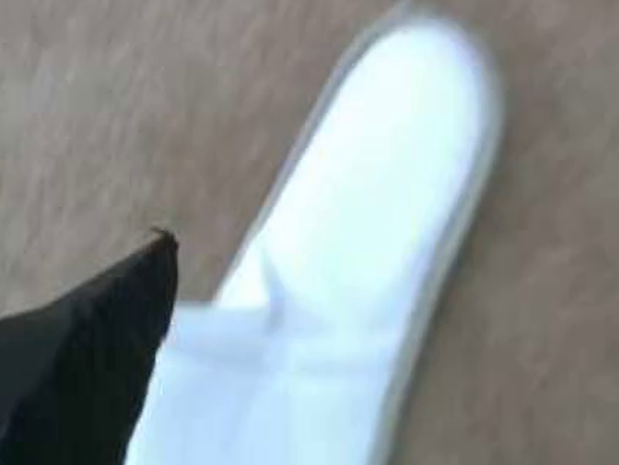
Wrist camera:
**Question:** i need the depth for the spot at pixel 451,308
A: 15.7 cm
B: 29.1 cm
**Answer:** B

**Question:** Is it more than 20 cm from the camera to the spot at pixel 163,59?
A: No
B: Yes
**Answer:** B

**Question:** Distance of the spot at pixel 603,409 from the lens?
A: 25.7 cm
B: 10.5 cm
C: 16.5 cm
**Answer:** A

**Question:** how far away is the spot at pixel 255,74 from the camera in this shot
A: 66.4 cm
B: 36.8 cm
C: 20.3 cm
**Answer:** B

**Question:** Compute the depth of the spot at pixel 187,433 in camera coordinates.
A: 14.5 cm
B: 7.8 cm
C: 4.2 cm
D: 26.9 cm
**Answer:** D

